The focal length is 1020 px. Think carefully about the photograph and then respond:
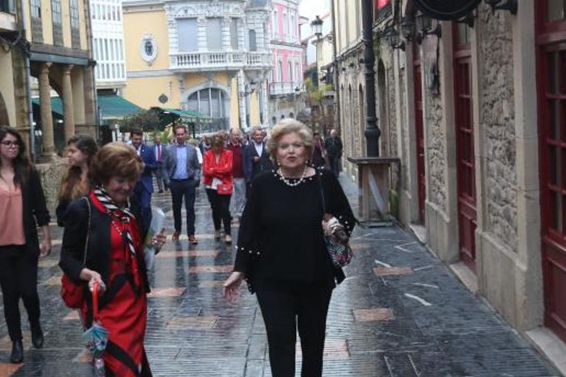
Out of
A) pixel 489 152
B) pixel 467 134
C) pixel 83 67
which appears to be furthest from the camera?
pixel 83 67

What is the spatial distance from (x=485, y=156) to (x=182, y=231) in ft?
26.5

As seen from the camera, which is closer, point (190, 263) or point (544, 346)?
point (544, 346)

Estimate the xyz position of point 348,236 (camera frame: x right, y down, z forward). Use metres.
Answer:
(0.36, 0.26, 5.65)

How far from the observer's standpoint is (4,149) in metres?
7.61

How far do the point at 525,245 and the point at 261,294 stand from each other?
2.78 metres

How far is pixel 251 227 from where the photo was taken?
18.7 feet

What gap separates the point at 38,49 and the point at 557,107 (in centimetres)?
2203

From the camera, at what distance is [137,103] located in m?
71.2

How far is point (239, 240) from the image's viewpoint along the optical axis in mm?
5700

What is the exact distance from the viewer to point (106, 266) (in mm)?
5193

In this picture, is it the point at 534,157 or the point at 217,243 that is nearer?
the point at 534,157

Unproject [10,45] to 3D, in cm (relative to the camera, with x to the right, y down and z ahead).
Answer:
(-676, -356, 2531)

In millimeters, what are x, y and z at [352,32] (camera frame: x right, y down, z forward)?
(1841, -4144, 27395)

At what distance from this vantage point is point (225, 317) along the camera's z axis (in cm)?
922

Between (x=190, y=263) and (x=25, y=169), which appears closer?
(x=25, y=169)

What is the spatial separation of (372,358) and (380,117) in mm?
13093

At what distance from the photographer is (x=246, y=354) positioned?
7.72m

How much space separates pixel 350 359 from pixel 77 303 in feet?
8.79

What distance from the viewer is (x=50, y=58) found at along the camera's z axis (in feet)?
92.5

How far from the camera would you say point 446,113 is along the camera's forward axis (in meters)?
11.5

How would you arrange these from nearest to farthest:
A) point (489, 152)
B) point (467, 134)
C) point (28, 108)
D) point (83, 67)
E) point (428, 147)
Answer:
point (489, 152) → point (467, 134) → point (428, 147) → point (28, 108) → point (83, 67)

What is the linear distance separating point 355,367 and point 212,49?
64328 mm
